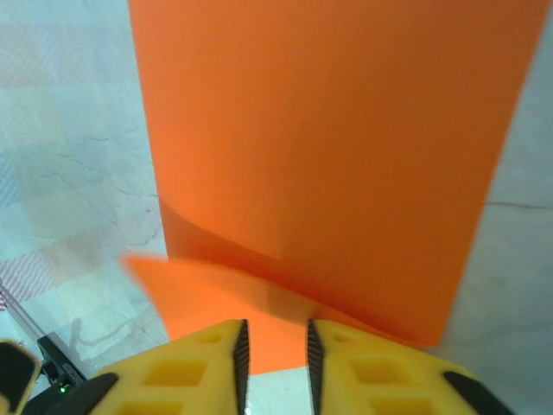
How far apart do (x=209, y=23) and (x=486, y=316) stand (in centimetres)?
9.2

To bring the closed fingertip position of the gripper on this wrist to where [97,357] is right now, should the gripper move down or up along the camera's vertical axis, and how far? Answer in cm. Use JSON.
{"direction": "down", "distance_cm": 9.2}

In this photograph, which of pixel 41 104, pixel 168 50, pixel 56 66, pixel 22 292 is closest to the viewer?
pixel 168 50

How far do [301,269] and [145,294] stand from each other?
0.365ft

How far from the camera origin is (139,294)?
179 mm

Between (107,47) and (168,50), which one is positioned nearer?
(168,50)

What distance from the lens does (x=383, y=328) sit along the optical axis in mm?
84

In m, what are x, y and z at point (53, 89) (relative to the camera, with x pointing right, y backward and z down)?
(-0.104, -0.159, -0.056)

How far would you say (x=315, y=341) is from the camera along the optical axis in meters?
0.081

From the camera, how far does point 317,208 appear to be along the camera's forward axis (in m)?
0.084

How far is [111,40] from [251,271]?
0.092 m

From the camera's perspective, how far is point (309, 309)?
0.316 feet

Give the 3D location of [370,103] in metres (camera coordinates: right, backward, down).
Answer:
(0.019, -0.067, -0.021)

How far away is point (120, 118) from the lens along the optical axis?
0.129m

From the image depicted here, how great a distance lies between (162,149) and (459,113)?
9.2 cm

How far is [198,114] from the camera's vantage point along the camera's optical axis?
0.099m

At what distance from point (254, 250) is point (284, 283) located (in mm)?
13

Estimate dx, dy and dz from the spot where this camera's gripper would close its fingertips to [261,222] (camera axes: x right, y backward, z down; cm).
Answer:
(-0.5, -0.5, -3.1)

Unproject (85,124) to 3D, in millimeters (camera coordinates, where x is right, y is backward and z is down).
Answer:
(-83, -150, -38)

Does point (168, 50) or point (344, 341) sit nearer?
point (344, 341)

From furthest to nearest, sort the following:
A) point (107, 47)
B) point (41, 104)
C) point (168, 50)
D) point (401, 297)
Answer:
point (41, 104)
point (107, 47)
point (168, 50)
point (401, 297)

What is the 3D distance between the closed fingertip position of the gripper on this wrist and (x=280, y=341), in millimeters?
20

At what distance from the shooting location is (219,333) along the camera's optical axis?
0.264 feet

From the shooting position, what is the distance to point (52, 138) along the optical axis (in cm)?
18.0

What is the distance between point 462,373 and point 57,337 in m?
0.429

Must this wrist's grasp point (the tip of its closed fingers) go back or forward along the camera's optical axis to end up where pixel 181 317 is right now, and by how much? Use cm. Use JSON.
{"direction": "forward", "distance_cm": 5.6}

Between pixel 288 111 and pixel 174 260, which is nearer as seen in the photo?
pixel 288 111
